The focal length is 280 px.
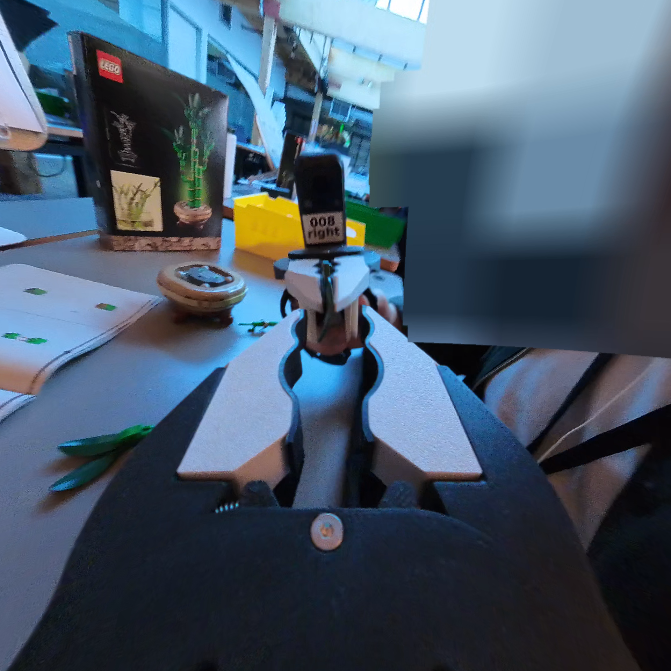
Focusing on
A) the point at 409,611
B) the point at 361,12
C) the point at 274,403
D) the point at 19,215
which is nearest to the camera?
the point at 409,611

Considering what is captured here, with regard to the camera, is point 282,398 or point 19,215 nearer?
point 282,398

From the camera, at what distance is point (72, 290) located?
0.343 meters

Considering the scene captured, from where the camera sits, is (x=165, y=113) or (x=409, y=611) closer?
(x=409, y=611)

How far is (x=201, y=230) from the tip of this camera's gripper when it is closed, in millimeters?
507

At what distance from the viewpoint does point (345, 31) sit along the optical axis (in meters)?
4.646

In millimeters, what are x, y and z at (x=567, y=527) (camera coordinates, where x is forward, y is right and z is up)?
(54, 44, -37)

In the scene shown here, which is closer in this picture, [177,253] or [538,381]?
[538,381]

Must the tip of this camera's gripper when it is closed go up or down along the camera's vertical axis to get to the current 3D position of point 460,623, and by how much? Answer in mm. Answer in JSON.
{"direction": "down", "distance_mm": 56}

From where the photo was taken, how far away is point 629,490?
172 mm

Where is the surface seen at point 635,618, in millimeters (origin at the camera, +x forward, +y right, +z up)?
(145, 154, -145)

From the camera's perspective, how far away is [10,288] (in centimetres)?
31.5

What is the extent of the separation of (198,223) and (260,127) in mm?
940

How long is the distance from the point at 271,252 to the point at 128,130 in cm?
29.4

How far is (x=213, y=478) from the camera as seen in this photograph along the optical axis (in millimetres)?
63

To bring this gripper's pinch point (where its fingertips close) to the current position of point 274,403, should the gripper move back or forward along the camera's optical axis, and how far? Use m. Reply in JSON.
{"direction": "back", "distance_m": 0.072}

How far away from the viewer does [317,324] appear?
19.3cm

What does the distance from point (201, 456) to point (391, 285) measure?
27.61 inches

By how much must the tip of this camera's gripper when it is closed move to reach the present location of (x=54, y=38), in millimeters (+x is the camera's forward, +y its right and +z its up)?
(3007, -3151, 3318)

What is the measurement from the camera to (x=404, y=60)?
15.387 ft

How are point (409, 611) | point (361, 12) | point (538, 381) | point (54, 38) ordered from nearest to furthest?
point (409, 611), point (538, 381), point (54, 38), point (361, 12)

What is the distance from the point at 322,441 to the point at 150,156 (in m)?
0.493

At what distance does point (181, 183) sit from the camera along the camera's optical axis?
480 mm

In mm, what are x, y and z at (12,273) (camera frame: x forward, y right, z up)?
(337, -387, 74)

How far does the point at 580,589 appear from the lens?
4.6 centimetres

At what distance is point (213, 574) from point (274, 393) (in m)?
0.044

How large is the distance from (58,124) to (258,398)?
2.341 metres
